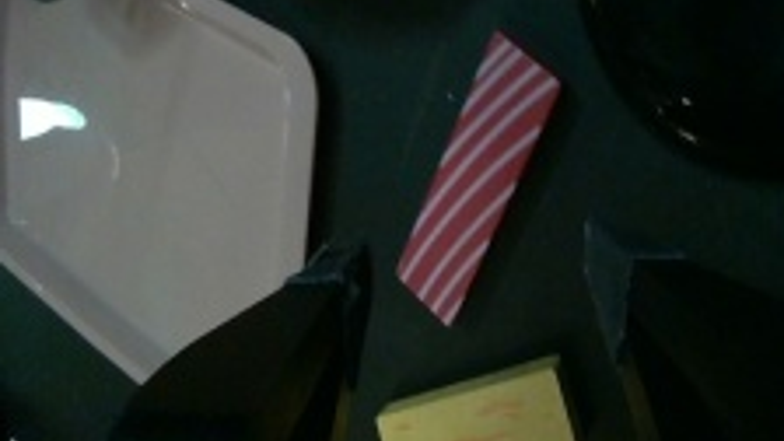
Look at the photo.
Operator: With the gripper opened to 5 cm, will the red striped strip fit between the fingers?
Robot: yep
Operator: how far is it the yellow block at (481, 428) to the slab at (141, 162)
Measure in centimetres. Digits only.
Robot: 18.5
